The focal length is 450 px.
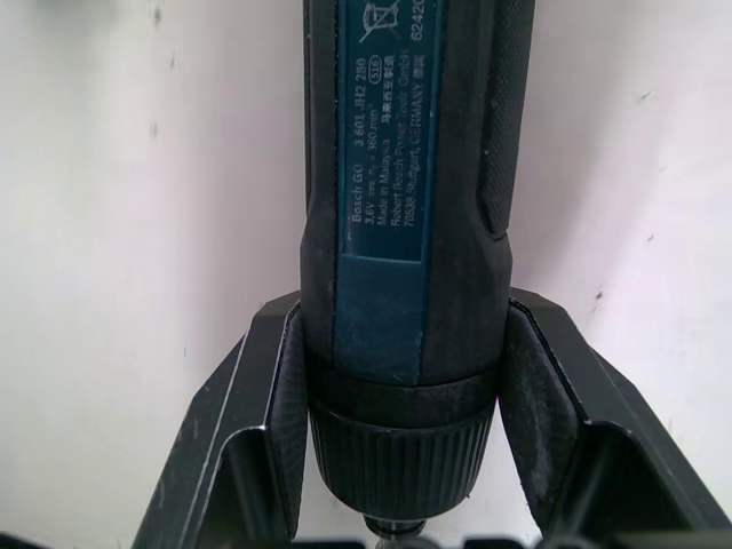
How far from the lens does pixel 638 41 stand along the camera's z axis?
85 millimetres

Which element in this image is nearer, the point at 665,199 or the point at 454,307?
the point at 454,307

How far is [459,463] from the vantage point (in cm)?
8.2

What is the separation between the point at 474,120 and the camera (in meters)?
0.062

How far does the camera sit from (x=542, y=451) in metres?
0.068

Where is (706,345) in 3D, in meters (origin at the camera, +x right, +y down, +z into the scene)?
(0.082, 0.018, 0.106)

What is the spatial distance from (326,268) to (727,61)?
0.283 feet

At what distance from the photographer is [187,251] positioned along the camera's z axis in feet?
0.391

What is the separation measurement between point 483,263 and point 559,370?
1.9cm

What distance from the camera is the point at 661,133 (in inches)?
3.57

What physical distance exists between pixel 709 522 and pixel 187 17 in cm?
12.5

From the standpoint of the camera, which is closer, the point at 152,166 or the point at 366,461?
the point at 366,461

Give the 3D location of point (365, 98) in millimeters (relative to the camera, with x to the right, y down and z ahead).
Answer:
(0, -24, 62)

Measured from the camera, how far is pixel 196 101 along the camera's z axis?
0.338ft

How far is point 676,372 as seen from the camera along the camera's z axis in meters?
0.109

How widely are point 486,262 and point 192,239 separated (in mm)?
81

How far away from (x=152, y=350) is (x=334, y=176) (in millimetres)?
99

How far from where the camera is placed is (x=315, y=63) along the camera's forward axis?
0.213 ft

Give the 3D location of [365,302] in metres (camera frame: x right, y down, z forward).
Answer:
(0.000, 0.005, 0.070)

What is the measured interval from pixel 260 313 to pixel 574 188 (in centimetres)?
7.1
